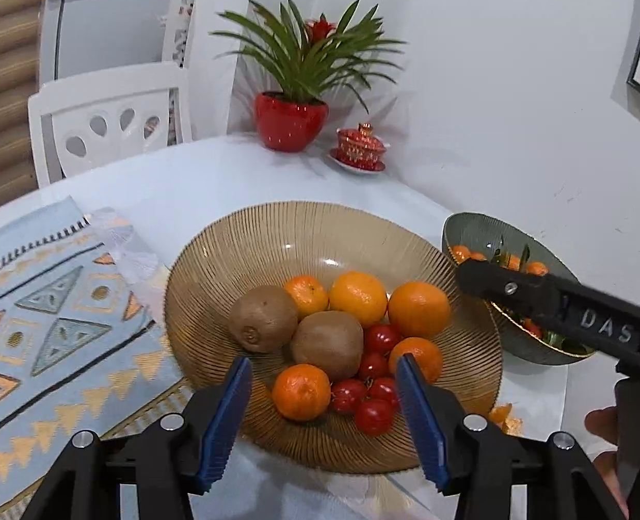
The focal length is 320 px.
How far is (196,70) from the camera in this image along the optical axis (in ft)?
2.131

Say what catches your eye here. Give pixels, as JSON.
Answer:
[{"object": "ribbed amber glass bowl", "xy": [272, 224]}]

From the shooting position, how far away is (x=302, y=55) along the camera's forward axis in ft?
1.679

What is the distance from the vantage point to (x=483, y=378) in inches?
8.41

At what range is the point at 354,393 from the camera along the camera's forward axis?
0.217 m

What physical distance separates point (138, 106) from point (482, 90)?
67.8 centimetres

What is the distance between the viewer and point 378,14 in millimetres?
522

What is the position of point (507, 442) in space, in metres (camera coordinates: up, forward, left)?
(-0.045, 0.060, -0.048)

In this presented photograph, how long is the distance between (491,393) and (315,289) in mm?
174

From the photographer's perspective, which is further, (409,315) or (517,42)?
(517,42)

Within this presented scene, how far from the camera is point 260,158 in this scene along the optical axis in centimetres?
59.2

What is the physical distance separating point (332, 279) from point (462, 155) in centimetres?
41.1

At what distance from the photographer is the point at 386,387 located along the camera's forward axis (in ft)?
0.731

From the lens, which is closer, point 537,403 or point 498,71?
point 537,403

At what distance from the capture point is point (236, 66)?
0.572 m

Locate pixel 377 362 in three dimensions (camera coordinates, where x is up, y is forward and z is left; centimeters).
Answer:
(-8.2, 24.5, -4.6)

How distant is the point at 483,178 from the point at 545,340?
343mm
